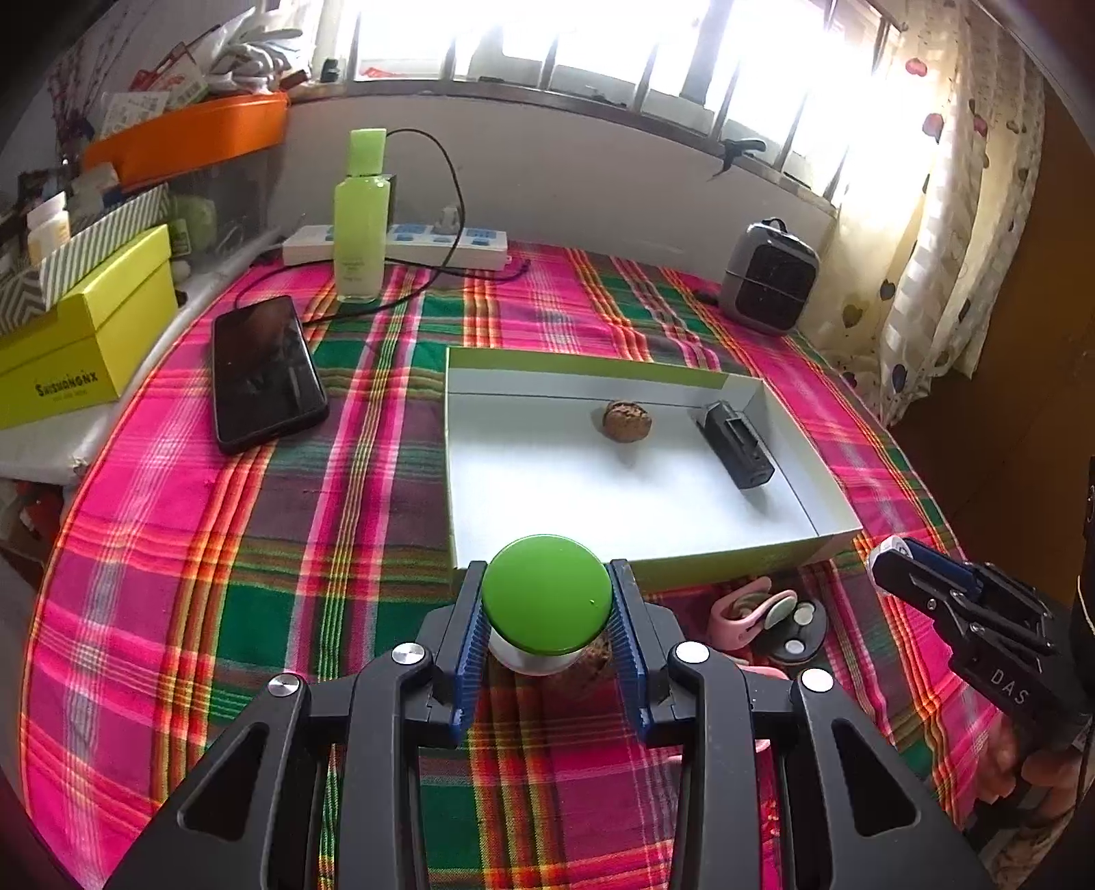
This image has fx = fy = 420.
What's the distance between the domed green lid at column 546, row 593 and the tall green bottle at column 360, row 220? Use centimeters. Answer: 31.9
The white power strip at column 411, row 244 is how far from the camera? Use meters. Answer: 0.377
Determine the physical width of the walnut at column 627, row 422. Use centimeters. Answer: 3.1
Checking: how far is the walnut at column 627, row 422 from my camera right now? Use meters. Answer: 0.244
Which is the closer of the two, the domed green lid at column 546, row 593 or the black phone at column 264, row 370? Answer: domed green lid
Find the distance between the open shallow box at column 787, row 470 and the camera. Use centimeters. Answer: 27.2
